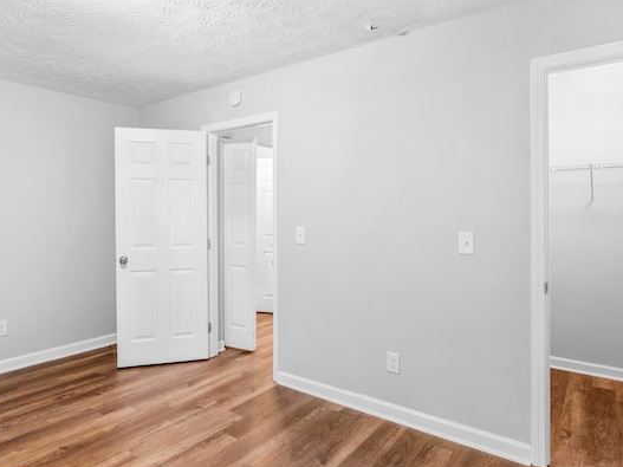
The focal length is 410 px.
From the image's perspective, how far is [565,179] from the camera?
352 cm

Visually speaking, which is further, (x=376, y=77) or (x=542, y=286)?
(x=376, y=77)

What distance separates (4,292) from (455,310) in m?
3.70

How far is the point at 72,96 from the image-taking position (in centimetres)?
394

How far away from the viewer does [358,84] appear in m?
2.79

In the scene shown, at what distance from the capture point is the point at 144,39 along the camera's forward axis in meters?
2.65

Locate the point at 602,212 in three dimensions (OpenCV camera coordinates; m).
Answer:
(2.38, -0.18, 3.36)

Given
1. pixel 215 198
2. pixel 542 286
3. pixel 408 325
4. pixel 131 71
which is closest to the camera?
pixel 542 286

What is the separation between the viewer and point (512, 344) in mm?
2280

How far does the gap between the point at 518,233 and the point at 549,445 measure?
1120mm

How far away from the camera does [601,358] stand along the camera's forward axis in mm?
3407

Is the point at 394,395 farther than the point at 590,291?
No

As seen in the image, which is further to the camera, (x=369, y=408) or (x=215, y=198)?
(x=215, y=198)

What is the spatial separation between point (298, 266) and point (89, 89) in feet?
8.54

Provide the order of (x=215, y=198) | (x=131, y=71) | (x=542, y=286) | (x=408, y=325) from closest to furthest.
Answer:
(x=542, y=286)
(x=408, y=325)
(x=131, y=71)
(x=215, y=198)

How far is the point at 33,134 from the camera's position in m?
3.72

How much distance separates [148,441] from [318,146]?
7.18ft

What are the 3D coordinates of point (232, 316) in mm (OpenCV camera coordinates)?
(-785, 814, 4114)

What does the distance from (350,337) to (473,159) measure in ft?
4.73

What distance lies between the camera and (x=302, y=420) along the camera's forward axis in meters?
2.73

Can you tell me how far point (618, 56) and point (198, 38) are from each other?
236cm

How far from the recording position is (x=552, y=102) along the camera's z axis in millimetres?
3527

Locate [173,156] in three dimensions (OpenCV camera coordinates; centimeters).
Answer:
(-126, -70, 372)
